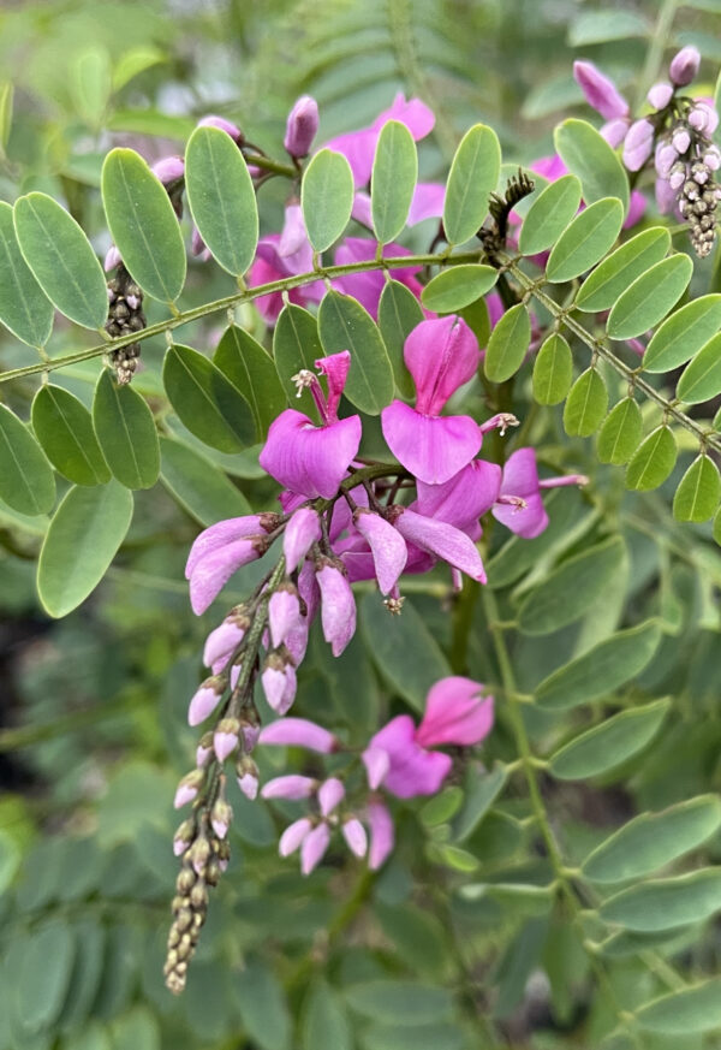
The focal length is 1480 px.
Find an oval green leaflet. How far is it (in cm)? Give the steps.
Position in the image: (143, 225)
Edges: (115, 149), (171, 302)
Span in pixels = √((171 - 115)² + (302 - 149)²) = 163 px
Real span ≈ 2.0 cm
Distance from the camera = focal length × real span / span in pixels = 1480 × 2.0 / 163 = 18.2 cm
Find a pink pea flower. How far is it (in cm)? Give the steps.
Position in the image: (311, 443)
Edges: (297, 492), (343, 350)
Span in pixels = √((343 - 297)² + (492 - 350)²) = 149 px
Real span ≈ 1.7 cm
Distance from the camera = focal length × real span / span in pixels = 1480 × 1.7 / 149 = 16.9 cm
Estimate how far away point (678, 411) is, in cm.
18.9
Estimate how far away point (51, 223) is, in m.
0.19
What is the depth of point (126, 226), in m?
0.18
